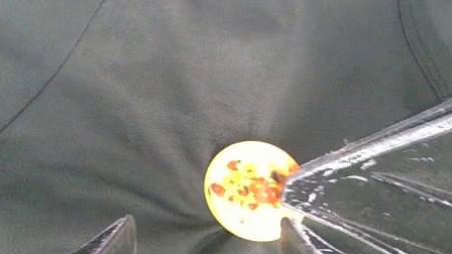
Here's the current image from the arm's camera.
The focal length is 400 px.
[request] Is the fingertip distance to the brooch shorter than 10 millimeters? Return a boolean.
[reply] False
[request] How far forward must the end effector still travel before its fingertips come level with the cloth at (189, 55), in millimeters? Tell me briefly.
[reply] 61 millimeters or so.
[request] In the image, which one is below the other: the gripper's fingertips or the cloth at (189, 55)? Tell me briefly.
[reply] The gripper's fingertips appear below the cloth at (189, 55) in the image.
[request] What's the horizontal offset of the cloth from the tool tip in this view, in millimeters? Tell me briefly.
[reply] It comes to 7 millimeters to the left.
